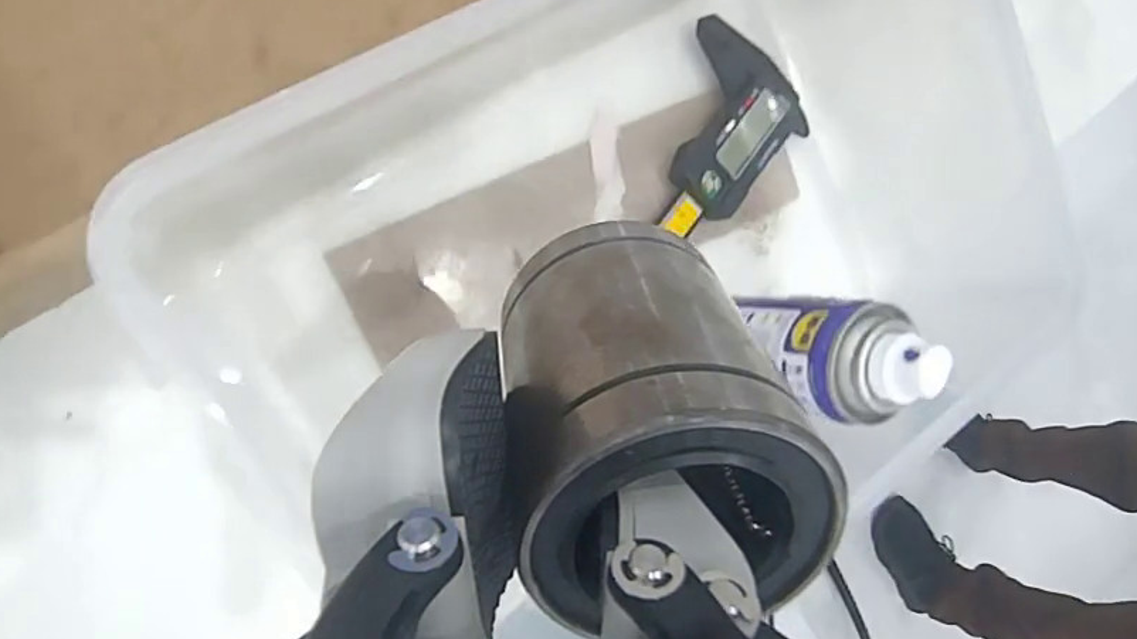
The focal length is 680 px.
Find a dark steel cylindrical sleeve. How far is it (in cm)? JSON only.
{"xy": [634, 347], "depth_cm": 11.8}
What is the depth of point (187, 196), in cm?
15.3
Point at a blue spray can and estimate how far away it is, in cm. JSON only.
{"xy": [817, 353], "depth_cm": 22.7}
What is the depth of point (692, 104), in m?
0.300
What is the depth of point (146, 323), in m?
0.149
